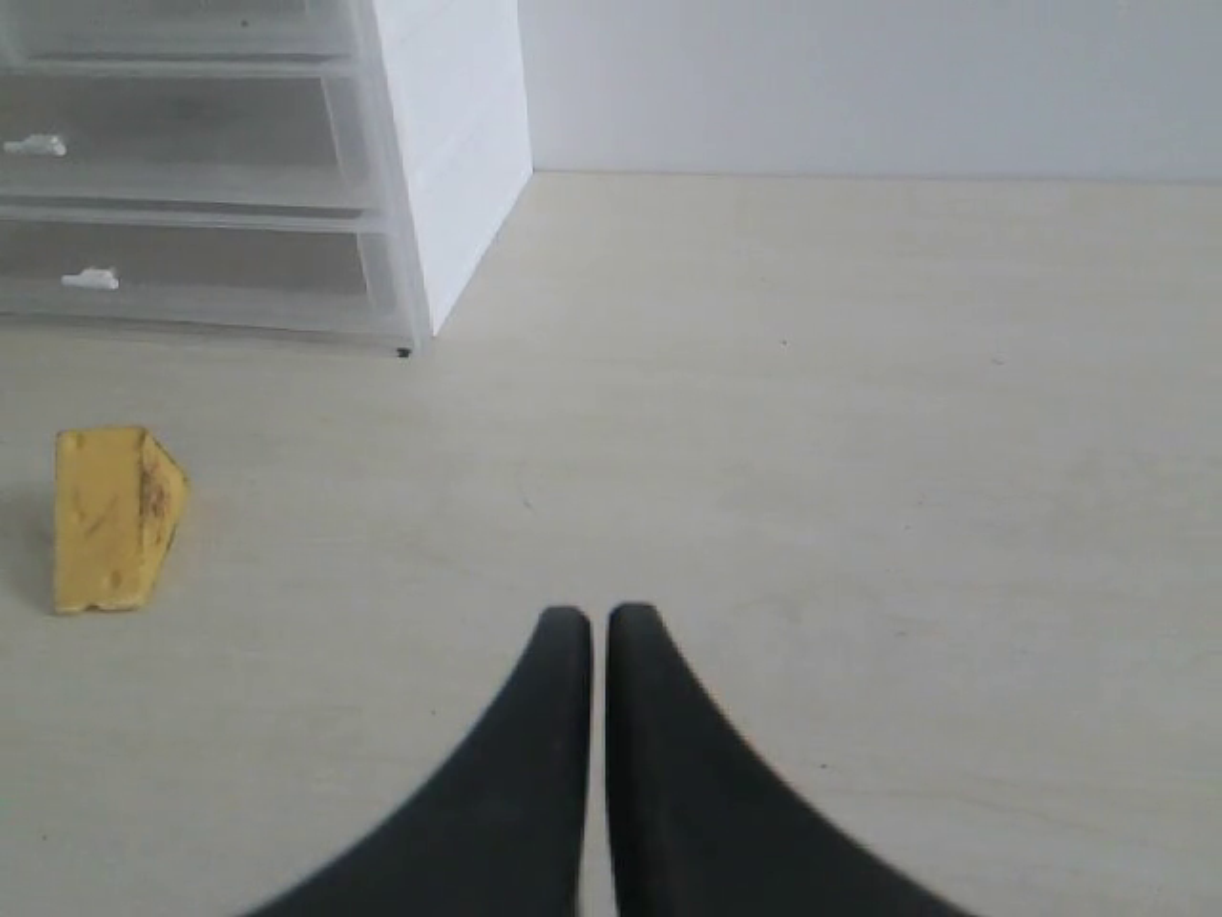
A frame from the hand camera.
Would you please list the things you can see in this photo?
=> I can see a yellow block-like object, a set of drawers with white handles, a pale wooden surface, a plain light wall and two gripper fingers.
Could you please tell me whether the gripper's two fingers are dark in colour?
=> Yes, both of the gripper's fingers are dark.
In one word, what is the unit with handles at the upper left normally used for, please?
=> Storage
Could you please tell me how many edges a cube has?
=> Twelve edges
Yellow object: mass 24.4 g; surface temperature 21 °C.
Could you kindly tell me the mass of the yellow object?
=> The yellow object has a mass of 24.4 g.
